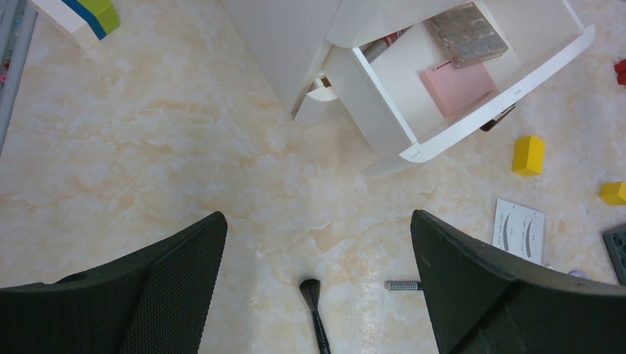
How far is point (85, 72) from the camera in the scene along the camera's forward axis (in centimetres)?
33.4

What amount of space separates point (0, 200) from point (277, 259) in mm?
267

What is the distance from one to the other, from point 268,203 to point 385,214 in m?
0.14

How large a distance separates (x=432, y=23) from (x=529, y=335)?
339 mm

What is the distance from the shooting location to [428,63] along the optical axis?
336mm

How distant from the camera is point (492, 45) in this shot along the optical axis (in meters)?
0.33

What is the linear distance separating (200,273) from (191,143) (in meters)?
0.26

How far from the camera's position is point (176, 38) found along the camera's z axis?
36.4cm

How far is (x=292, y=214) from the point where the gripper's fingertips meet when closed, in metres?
0.21

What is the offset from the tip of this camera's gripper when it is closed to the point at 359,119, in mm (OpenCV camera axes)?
(38, -73, 148)

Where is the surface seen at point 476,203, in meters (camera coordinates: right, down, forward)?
(0.211, 0.036, 0.422)

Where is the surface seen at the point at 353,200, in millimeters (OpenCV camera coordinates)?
(43, 29, 381)

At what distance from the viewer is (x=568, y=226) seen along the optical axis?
1.488 ft

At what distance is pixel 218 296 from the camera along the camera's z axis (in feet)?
1.07

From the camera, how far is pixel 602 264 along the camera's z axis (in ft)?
1.49

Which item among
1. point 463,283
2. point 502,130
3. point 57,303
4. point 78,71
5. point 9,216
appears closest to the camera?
point 57,303

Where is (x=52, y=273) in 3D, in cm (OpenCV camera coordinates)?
(-24.8, 9.1, 29.4)

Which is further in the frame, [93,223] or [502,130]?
[502,130]

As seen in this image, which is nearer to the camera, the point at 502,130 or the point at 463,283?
the point at 463,283

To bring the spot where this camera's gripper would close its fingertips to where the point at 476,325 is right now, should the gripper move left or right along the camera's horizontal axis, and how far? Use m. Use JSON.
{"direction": "right", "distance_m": 0.044}

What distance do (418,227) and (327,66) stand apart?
7.89 inches

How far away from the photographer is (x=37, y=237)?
297 mm

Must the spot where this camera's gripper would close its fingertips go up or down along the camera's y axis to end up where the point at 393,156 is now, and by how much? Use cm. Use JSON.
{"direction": "up", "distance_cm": 3.5}

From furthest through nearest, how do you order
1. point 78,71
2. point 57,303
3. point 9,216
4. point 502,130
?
point 502,130 > point 78,71 > point 9,216 > point 57,303

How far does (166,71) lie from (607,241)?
0.64m

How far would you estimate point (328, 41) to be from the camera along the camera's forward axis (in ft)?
0.79

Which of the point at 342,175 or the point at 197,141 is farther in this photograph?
the point at 342,175
